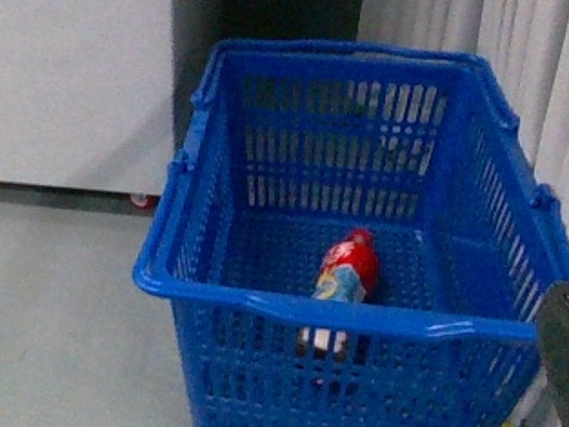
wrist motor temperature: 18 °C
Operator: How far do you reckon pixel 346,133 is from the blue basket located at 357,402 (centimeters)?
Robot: 35.5 centimetres
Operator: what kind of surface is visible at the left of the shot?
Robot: A plain grey floor
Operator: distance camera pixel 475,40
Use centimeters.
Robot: 90.5 centimetres
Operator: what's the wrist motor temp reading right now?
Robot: The wrist motor temperature is 18 °C.
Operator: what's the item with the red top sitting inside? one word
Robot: Basket
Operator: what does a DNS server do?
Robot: It translates domain names into IP addresses.
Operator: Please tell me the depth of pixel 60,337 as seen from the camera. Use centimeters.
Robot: 79.4 centimetres
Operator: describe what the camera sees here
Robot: A blue plastic basket with slotted sides holds a single item with a red top, with a plain grey floor and white surfaces around it.
